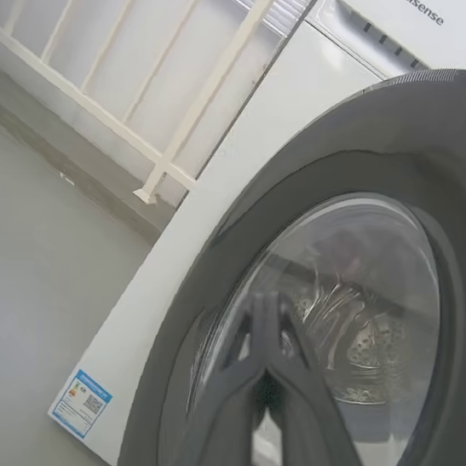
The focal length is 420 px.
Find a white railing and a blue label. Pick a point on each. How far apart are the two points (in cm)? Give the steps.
White railing: pixel (112, 122), depth ≈ 157.8 cm
Blue label: pixel (81, 404), depth ≈ 67.9 cm
Gap in the image plane ≈ 83.3 cm
Depth gap = 157.8 - 67.9 = 89.9 cm
Total distance = √(gap in the image plane² + depth gap²) = √(83.3² + 89.9²) = 122.6 cm
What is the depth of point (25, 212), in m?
1.20
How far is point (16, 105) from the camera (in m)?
1.57
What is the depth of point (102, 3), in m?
1.50
